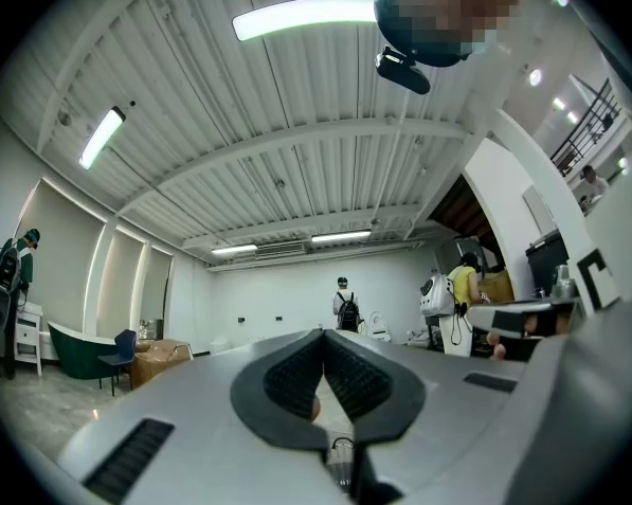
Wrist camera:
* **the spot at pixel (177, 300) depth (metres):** 3.27
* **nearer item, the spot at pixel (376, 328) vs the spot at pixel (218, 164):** spot at pixel (218, 164)
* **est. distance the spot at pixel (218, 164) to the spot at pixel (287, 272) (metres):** 3.32
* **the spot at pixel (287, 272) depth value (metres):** 4.45
